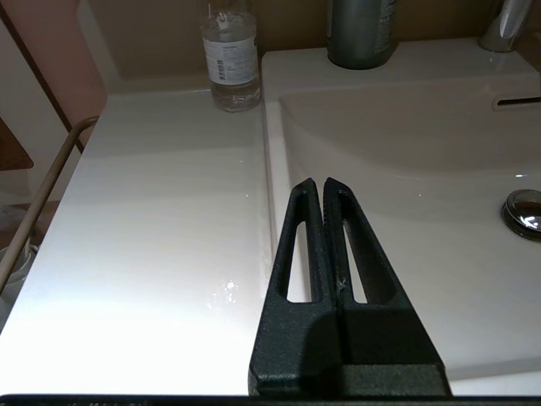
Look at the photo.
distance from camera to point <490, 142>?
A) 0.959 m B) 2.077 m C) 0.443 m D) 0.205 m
C
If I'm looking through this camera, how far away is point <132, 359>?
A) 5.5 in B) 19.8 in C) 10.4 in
C
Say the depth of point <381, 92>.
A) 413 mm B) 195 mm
A
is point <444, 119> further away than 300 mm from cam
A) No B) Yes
B
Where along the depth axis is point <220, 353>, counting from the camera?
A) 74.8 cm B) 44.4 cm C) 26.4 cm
C
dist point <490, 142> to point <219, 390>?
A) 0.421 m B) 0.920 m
A
